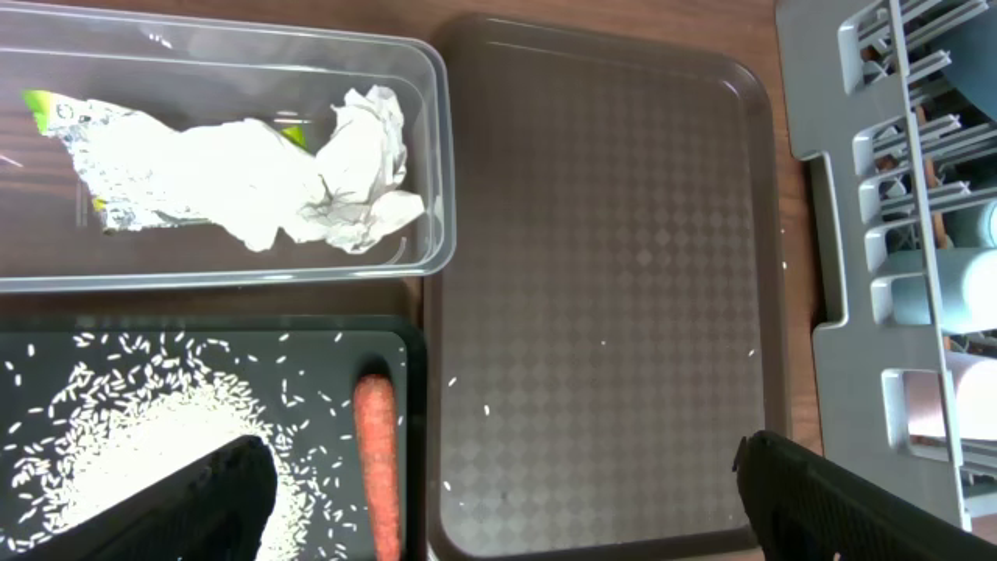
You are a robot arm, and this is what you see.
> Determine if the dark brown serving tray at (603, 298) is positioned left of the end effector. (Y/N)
N
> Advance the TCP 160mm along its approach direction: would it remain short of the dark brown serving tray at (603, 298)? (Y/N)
Y
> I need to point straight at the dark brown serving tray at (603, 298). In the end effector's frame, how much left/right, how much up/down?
right by 81mm and down by 116mm
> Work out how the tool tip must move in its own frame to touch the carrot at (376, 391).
left by 79mm, down by 132mm and forward by 187mm
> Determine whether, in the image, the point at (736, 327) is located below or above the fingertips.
above
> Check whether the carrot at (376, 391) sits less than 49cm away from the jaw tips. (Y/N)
Y
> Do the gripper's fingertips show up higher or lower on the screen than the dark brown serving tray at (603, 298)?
lower
